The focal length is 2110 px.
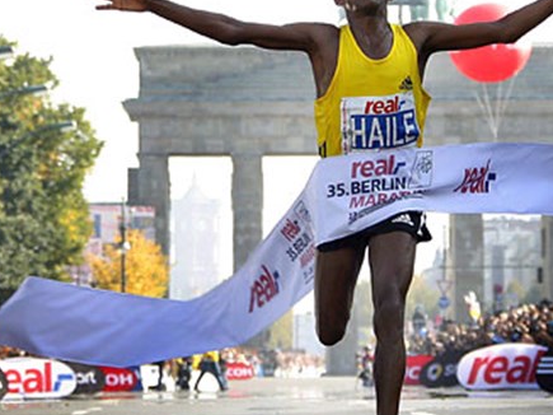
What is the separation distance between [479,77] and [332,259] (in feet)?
65.3

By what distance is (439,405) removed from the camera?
21838mm

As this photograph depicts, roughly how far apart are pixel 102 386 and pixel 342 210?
110 ft

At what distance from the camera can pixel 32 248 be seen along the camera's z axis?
210ft

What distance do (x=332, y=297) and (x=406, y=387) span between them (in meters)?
38.5

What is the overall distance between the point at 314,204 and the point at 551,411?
996cm

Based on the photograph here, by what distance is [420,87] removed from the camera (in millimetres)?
9376

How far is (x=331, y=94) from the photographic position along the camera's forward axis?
9.29 metres

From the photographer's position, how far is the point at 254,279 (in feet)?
34.4

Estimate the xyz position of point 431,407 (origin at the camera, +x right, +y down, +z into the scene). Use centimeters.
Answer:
(150, 194, 2048)

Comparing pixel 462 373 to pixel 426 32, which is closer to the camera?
pixel 426 32

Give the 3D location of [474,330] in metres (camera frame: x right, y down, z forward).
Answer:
(5.37, 3.32, 57.19)

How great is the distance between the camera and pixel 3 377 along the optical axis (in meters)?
32.5

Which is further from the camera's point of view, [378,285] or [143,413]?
[143,413]

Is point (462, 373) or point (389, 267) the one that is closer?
point (389, 267)

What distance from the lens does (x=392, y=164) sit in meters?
9.22

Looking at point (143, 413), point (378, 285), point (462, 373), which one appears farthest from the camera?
point (462, 373)

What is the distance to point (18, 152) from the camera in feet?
207

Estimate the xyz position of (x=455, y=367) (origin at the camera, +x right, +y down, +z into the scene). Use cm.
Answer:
(385, 343, 4536)

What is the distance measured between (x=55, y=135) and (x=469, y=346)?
1979 cm

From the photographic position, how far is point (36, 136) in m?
65.1

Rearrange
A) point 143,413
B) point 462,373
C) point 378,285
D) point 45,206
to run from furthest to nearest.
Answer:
1. point 45,206
2. point 462,373
3. point 143,413
4. point 378,285

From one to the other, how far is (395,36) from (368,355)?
184ft
